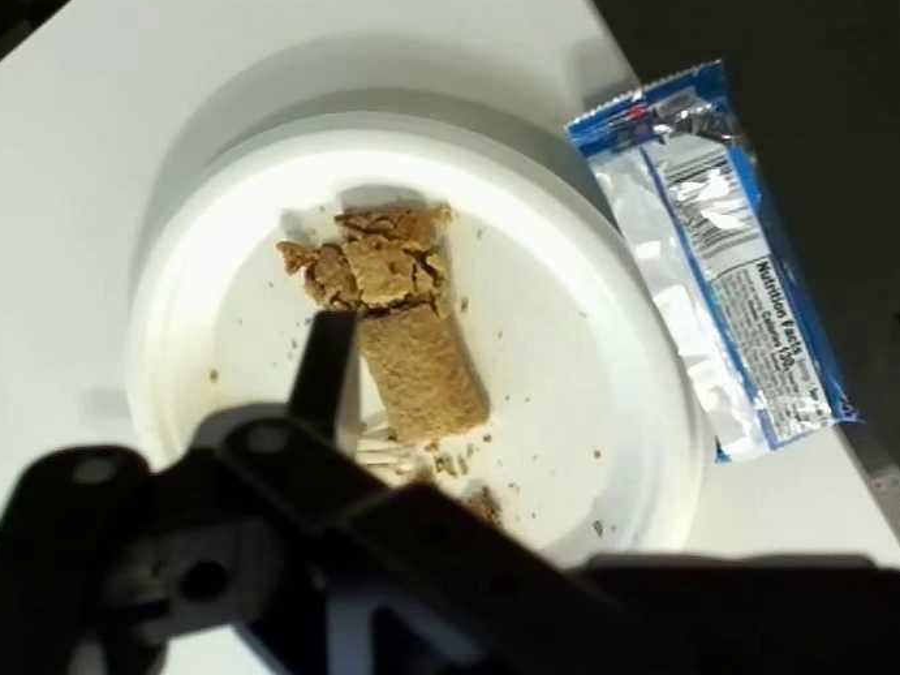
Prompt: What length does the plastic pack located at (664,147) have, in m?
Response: About 0.120m, I think.

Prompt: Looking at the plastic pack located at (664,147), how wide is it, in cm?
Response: Looks like 4.1cm.

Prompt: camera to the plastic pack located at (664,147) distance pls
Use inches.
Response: The camera is 10.1in from the plastic pack located at (664,147).

